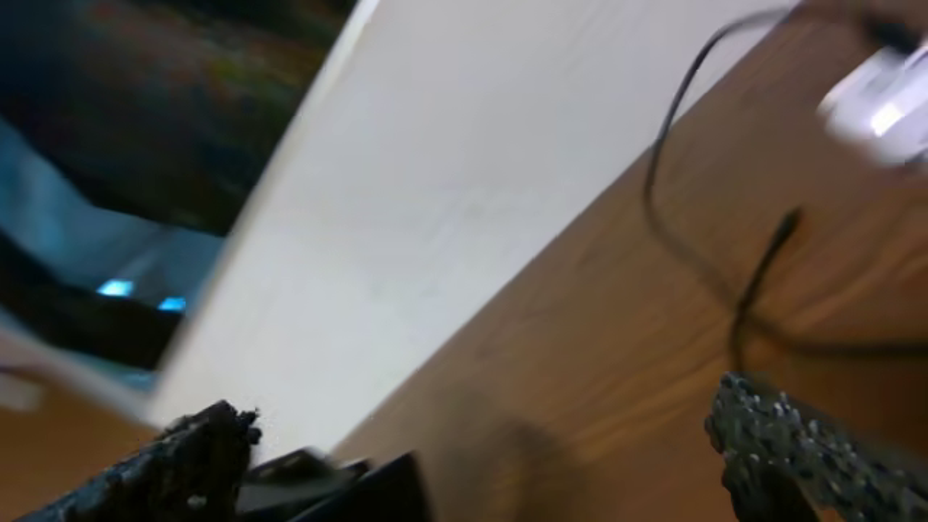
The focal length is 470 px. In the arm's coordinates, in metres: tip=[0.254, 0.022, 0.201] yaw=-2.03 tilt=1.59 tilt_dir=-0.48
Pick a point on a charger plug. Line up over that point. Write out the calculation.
Charger plug: pixel (785, 225)
Spot straight below the gripper: below the image
Gap right in the image ≈ 0.121 m
Gap up in the image ≈ 0.242 m
Image right, in the arm's axes = (cos(yaw), sin(yaw)) = (cos(-2.03), sin(-2.03)) = (-0.443, -0.896)
Image up, in the arm's axes = (-sin(yaw), cos(yaw)) = (0.896, -0.443)
Move = gap right · image right + gap up · image up = 0.121 · (-0.443, -0.896) + 0.242 · (0.896, -0.443) = (0.163, -0.216) m
New position = tip + move = (0.254, 0.022) + (0.163, -0.216) = (0.417, -0.194) m
Distance to move = √(0.163² + (-0.216)²) = 0.271 m
Lined up to begin with (within 0.02 m)? 0.271 ≥ 0.02, so no
